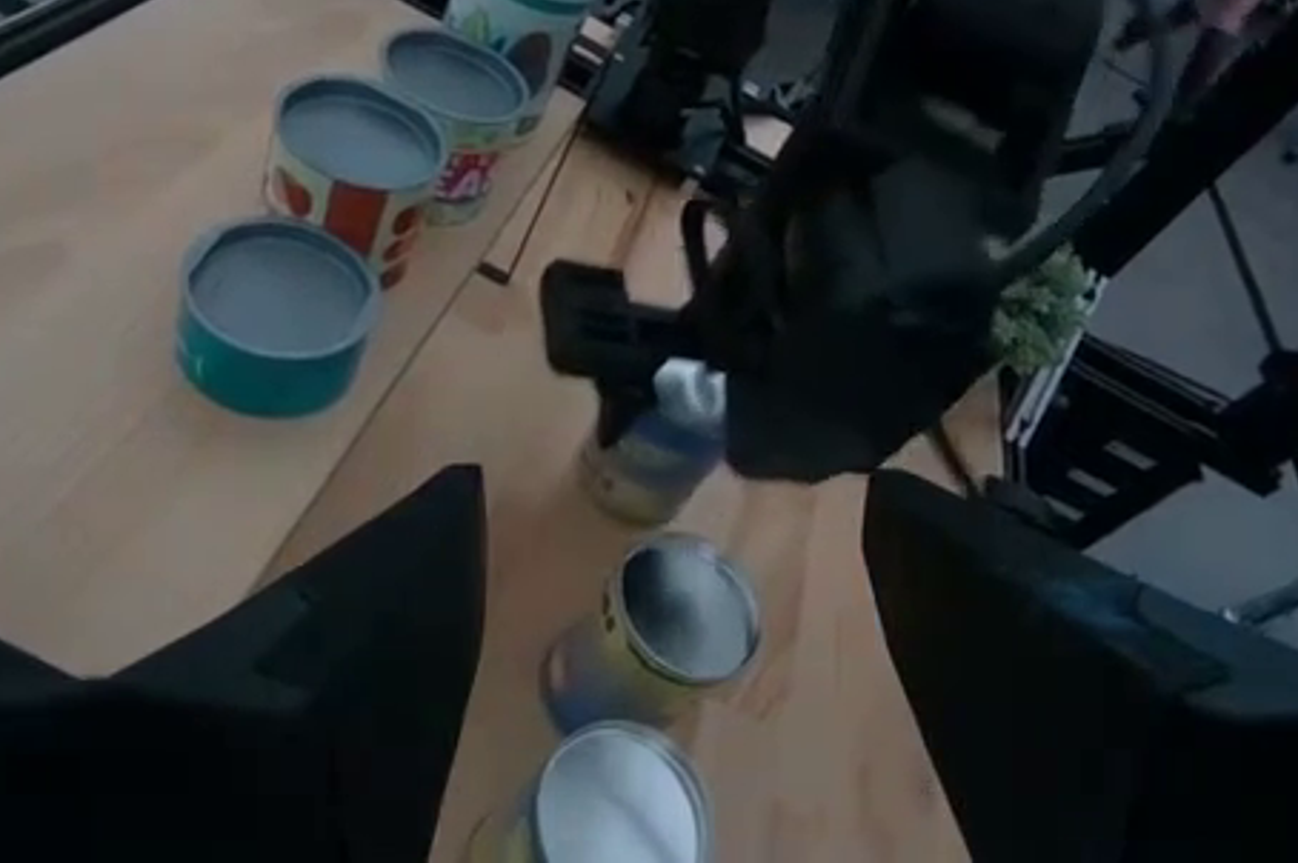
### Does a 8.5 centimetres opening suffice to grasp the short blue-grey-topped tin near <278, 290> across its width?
yes

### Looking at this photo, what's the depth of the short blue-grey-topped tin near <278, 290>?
around 31.6 centimetres

